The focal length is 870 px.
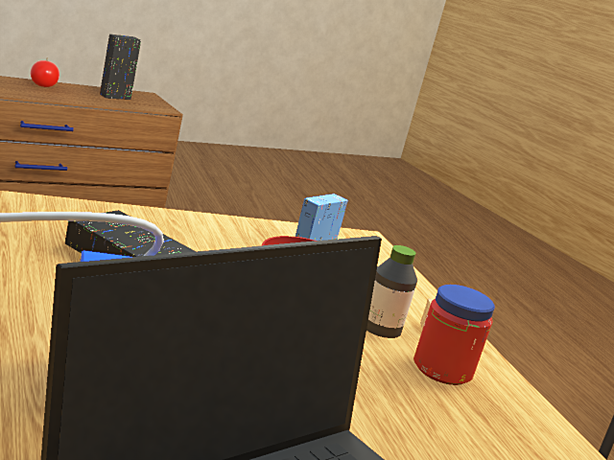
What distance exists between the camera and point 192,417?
0.71 m

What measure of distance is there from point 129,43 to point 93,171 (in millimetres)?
375

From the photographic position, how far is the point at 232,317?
0.71 m

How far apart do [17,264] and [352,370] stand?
0.45 meters

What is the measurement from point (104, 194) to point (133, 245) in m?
1.44

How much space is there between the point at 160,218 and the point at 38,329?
407 mm

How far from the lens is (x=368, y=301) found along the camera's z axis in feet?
2.69

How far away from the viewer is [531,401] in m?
1.03

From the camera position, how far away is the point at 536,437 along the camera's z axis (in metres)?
0.95

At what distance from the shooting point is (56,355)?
60.4cm

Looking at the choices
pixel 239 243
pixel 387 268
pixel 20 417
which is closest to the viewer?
pixel 20 417

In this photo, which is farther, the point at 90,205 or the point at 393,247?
the point at 90,205

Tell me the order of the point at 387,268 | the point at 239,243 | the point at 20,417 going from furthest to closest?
1. the point at 239,243
2. the point at 387,268
3. the point at 20,417

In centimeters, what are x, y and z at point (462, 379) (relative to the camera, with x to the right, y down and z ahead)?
(18.2, 17.5, 101.4)

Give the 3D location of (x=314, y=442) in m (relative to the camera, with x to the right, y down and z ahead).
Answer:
(0.007, 0.200, 0.817)

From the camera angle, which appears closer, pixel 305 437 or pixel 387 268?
pixel 305 437

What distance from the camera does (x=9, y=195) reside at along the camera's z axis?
1.24m

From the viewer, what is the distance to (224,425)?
2.407 ft

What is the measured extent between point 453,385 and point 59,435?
0.53 metres

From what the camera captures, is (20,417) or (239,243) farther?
(239,243)

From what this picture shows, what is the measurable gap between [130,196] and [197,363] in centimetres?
189.0

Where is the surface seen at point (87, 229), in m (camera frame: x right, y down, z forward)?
(-0.278, -0.001, 1.100)

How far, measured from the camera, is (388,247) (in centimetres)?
142.1
